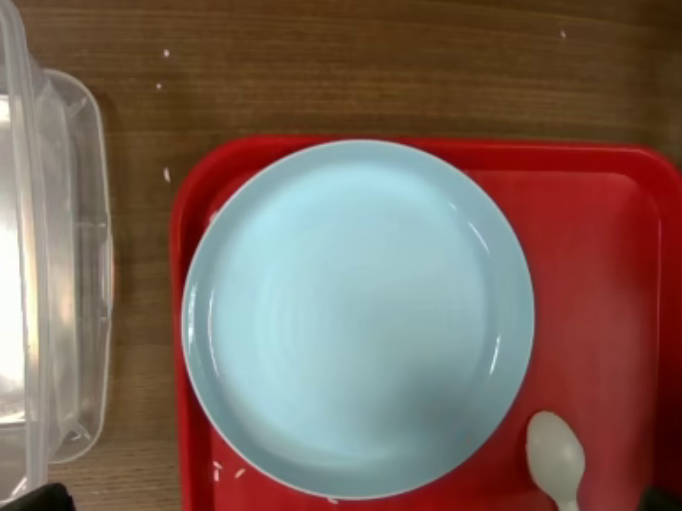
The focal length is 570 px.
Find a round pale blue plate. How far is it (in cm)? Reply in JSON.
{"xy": [358, 319], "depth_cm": 31.2}
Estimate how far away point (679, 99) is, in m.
0.35
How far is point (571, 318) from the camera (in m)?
0.34
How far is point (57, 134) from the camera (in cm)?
26.8
